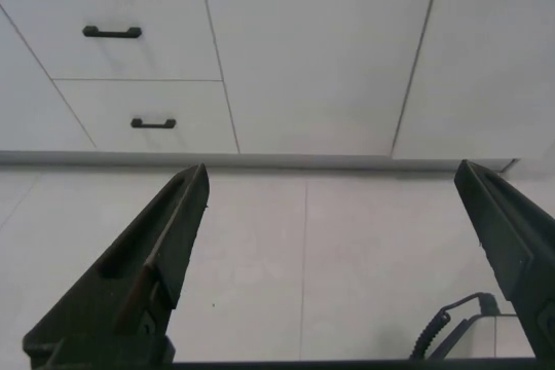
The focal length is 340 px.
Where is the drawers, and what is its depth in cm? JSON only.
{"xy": [136, 93], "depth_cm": 72.2}
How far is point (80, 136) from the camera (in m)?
0.823
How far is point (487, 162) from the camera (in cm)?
95.7
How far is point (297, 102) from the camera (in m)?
0.736
